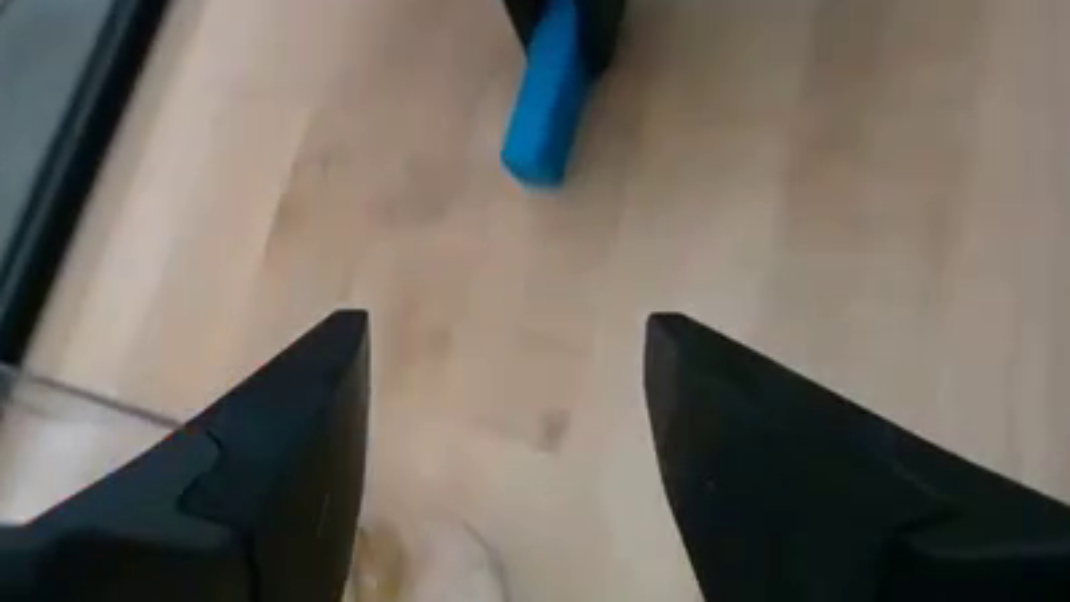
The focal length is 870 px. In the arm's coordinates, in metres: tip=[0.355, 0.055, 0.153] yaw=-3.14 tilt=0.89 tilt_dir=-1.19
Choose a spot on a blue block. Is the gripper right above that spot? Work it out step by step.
Blue block: at (555, 84)
Where the gripper would land: (708, 514)
Error right in the picture ≈ -0.027 m
Error up in the picture ≈ 0.135 m
Picture right, in the arm's axes = (cos(yaw), sin(yaw)) = (cos(-3.14), sin(-3.14)) = (-1.000, -0.002)
Picture up, in the arm's axes = (-sin(yaw), cos(yaw)) = (0.002, -1.000)
Move = error right × picture right + error up × picture up = -0.027 × (-1.000, -0.002) + 0.135 × (0.002, -1.000) = (0.027, -0.135) m
Target = tip + move = (0.355, 0.055) + (0.027, -0.135) = (0.382, -0.080) m
Distance to move = √(0.027² + (-0.135)²) = 0.138 m
Lined up (within 0.02 m)? 0.138 ≥ 0.02, so no
